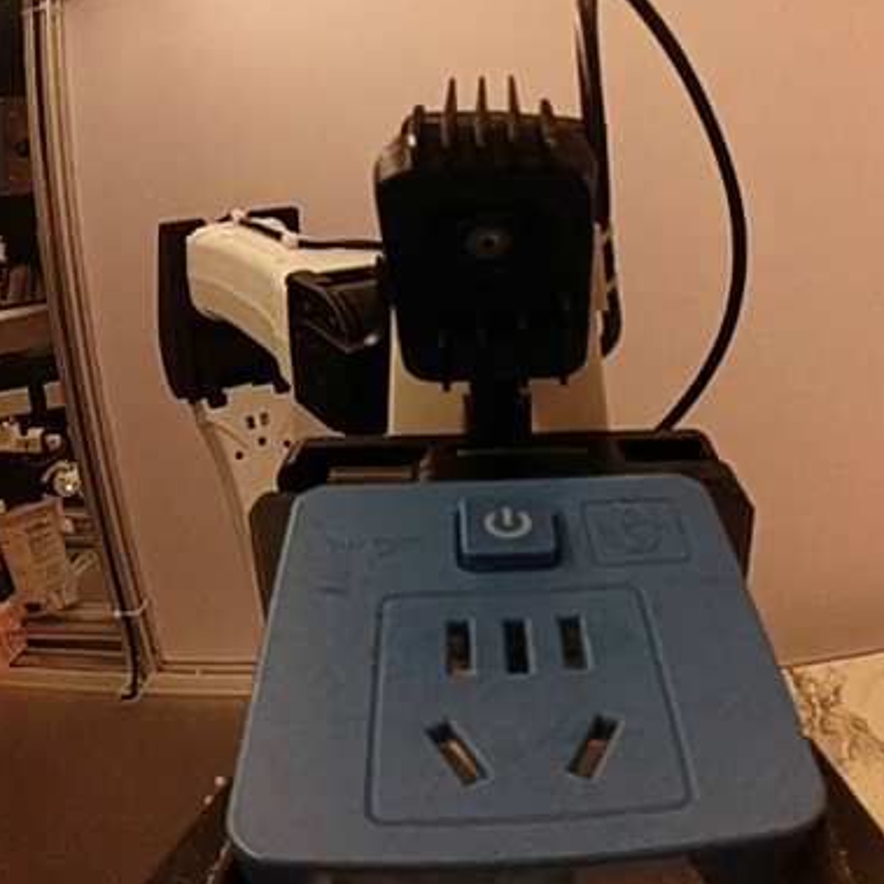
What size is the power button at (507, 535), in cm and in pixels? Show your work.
Actual span ≈ 1.2 cm
Endpoints: (458, 535), (556, 535)
Span in the image = 556 - 458 = 98 px
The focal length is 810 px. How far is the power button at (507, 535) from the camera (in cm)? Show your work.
Depth = focal length · actual span / span in the image = 810 · 1.2 / 98 = 9.9 cm
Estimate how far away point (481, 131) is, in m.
0.125
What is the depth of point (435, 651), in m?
0.086
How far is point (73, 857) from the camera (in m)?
0.501
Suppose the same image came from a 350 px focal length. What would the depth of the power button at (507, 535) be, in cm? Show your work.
Depth = focal length · actual span / span in the image = 350 · 1.2 / 98 = 4.3 cm
